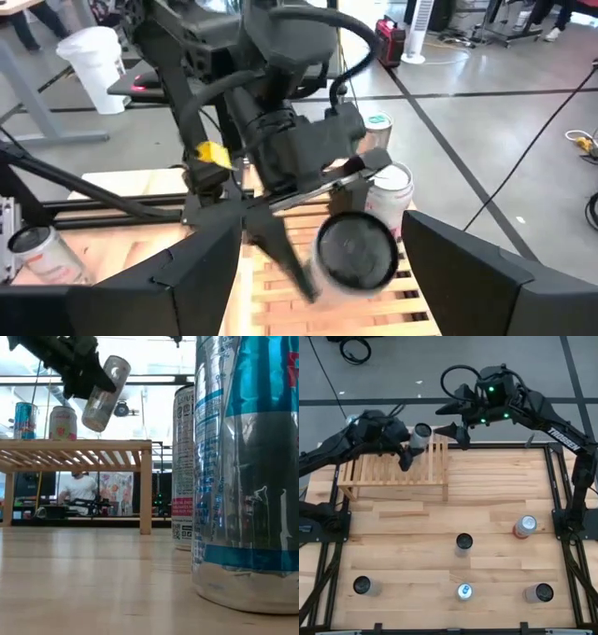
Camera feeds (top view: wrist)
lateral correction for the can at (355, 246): Right: 0.03 m.
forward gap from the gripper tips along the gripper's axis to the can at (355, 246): 0.07 m.
